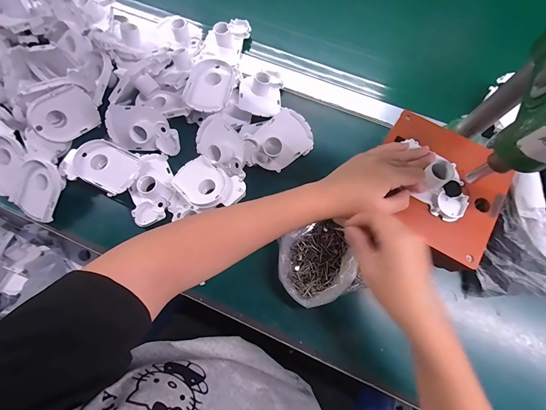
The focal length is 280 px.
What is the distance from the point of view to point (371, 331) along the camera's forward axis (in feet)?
1.143

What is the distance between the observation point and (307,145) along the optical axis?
0.393 m

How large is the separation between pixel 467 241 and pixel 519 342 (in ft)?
0.523

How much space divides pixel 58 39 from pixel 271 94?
336 millimetres

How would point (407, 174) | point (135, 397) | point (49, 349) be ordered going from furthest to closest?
1. point (407, 174)
2. point (135, 397)
3. point (49, 349)

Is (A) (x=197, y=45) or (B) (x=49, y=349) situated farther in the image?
(A) (x=197, y=45)

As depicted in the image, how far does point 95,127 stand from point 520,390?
26.51 inches

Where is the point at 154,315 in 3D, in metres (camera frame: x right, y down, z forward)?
(-0.120, 0.112, 0.281)

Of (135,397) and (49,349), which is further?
(135,397)

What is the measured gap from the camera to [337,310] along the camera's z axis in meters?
0.355

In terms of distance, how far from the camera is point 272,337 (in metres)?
0.351

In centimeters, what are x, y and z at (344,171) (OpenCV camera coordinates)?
(8.3, -3.9, 32.1)

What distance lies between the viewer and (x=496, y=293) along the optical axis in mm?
349

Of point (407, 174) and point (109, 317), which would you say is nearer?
point (109, 317)

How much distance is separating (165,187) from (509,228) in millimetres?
443

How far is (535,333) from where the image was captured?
13.61 inches

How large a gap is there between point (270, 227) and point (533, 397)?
0.370 meters

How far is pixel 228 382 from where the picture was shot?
0.296m

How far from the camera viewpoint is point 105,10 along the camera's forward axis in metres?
0.473

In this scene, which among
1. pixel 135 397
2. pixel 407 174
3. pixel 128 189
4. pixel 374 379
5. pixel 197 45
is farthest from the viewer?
pixel 197 45

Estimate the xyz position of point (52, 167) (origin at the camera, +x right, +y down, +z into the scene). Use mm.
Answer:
(-302, -51, 380)

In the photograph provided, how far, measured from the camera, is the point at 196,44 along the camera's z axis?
18.70 inches

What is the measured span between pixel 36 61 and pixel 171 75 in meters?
0.192
